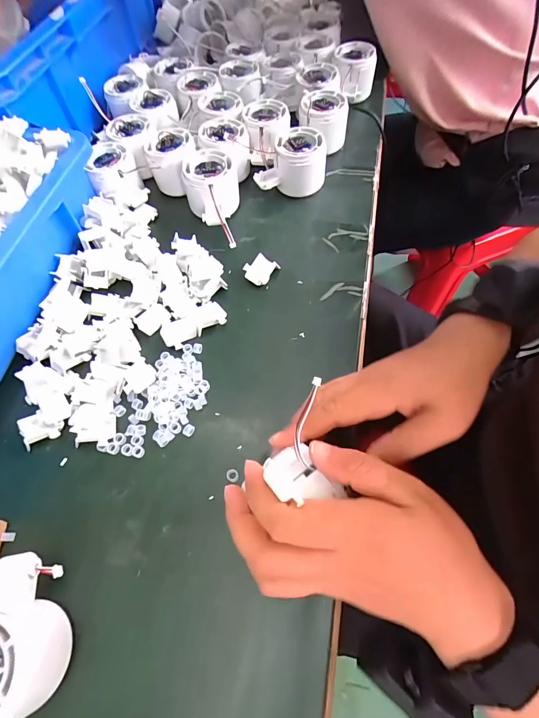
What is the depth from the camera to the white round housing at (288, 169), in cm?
40.2
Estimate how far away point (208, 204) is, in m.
0.359
